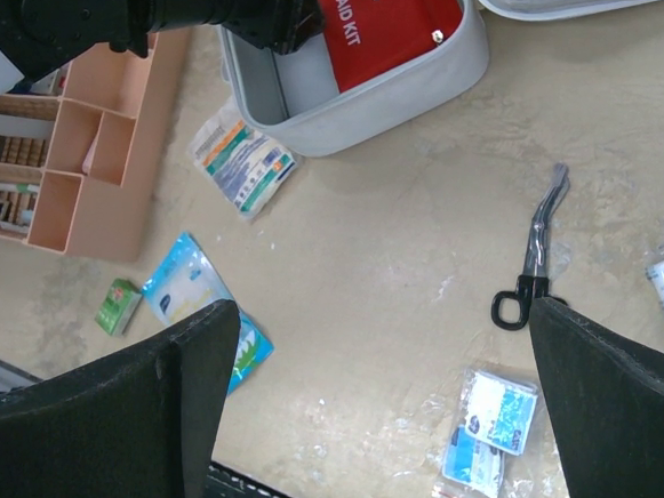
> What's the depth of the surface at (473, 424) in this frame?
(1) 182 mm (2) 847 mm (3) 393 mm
3
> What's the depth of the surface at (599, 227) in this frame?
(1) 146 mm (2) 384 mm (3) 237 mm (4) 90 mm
2
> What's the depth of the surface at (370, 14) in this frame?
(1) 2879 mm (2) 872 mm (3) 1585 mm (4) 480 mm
4
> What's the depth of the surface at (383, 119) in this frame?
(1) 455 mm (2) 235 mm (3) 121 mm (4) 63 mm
1
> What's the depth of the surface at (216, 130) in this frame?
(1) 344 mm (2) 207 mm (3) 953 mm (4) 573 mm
4
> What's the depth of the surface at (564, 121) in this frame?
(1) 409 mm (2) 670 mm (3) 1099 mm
1
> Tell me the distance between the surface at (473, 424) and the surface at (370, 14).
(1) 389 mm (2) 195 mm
1
